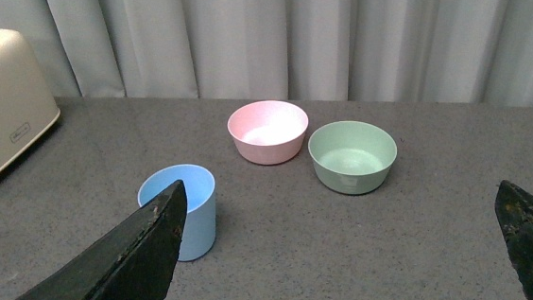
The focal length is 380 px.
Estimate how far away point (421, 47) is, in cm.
70.7
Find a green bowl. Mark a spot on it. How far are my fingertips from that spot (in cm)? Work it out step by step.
Where the fingertips would meet: pixel (332, 190), depth ≈ 10.0 cm
Green bowl: pixel (353, 153), depth ≈ 56.4 cm
Ahead = object depth - fingertip depth = 56.4 - 10.0 = 46.4 cm
Right of the fingertips ≈ 6.8 cm
Down from the fingertips ≈ 4.9 cm
Total distance = √(ahead² + right² + down²) = √(46.4² + 6.8² + 4.9²) = 47.2 cm
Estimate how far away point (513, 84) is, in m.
0.719
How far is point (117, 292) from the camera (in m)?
0.069
